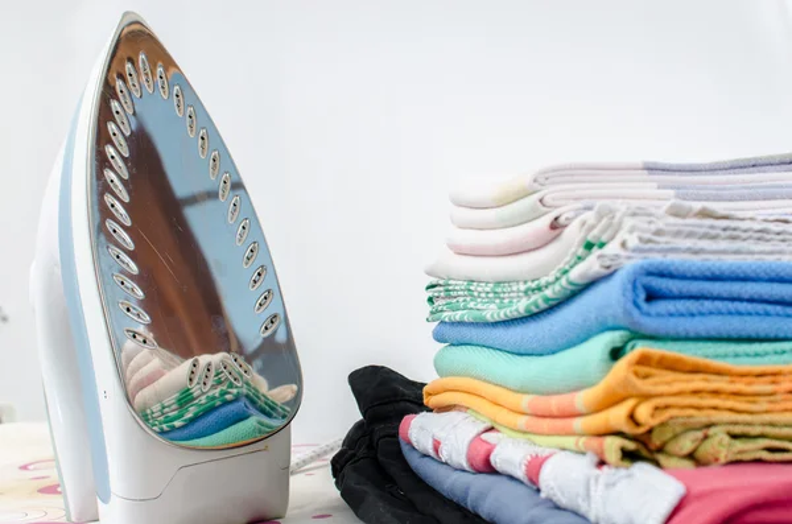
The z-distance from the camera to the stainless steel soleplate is 27.1 in.
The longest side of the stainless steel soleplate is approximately 8.7 in.
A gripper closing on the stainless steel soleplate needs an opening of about 3.8 in.
